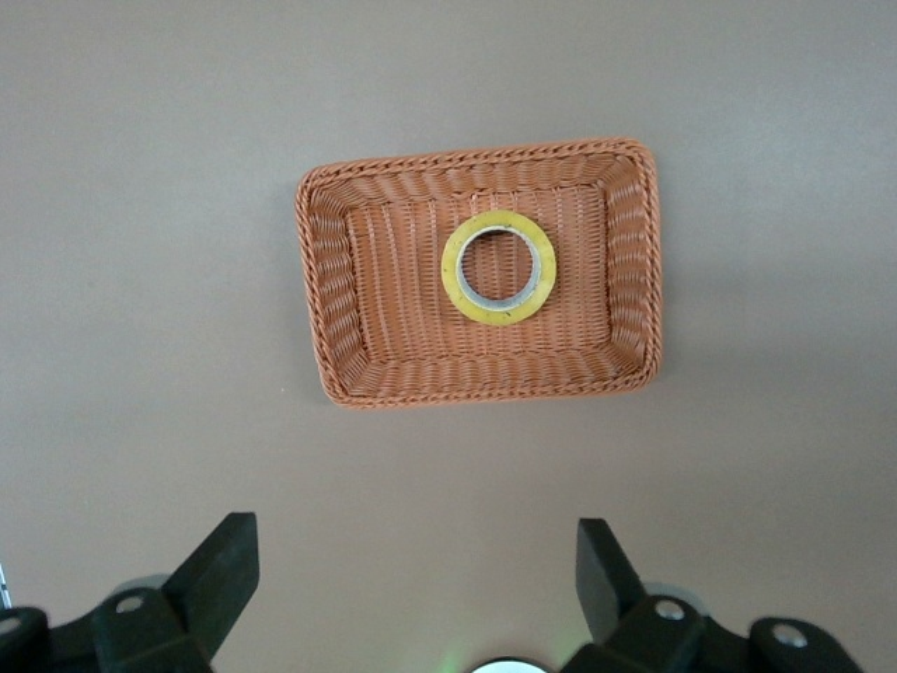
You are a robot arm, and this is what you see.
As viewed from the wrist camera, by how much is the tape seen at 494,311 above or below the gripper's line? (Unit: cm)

In the end effector's frame, the tape seen at 494,311's up/down displacement from the approach line is 5.9 cm up.

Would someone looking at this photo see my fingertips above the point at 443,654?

Yes.

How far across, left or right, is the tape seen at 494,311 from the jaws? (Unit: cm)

The left/right displacement of the tape seen at 494,311 relative to the tool tip is 5.1 cm to the right.

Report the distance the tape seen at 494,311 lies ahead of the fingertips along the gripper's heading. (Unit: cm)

Along the tool axis, the tape seen at 494,311 sits beyond the tool tip by 39.1 cm.

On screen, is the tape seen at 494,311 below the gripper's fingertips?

No.

